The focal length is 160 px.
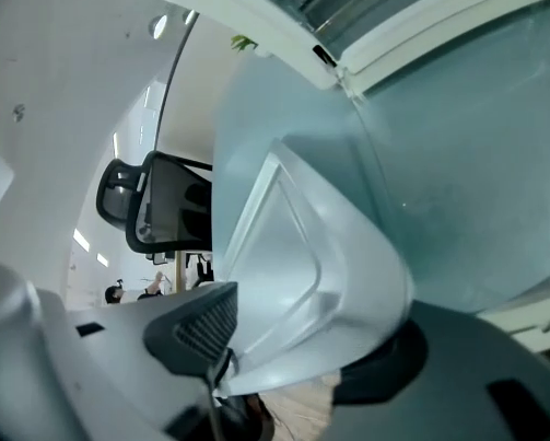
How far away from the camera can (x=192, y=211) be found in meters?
0.78

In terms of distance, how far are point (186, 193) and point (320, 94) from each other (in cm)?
81.0

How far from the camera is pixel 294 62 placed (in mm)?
96

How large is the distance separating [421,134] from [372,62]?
0.219ft

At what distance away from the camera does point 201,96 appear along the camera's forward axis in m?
0.58

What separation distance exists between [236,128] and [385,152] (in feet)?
1.23

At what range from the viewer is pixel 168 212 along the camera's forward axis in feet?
2.22

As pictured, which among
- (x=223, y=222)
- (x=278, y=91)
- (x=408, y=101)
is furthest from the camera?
(x=223, y=222)

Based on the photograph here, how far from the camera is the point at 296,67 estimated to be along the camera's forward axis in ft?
0.33

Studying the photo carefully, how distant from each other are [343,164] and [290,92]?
0.16m

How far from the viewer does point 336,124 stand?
136 mm

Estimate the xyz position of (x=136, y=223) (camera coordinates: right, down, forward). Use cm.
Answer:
(-53.3, 2.5, 54.1)

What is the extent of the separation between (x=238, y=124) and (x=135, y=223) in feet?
1.77

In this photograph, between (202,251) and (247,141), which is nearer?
(247,141)

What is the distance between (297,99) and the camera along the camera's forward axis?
0.611ft

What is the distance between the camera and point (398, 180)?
9.4cm

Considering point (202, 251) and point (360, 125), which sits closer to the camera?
point (360, 125)

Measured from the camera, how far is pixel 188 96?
0.56 metres

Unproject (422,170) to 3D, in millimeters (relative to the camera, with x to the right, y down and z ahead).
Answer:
(94, -30, 80)

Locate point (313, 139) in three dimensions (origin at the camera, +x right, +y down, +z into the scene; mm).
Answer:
(40, -86, 160)

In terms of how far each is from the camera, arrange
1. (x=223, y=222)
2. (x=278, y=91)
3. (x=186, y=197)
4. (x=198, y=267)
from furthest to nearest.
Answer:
(x=186, y=197) → (x=198, y=267) → (x=223, y=222) → (x=278, y=91)

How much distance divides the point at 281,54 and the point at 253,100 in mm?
269

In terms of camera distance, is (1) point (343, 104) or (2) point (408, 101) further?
(1) point (343, 104)
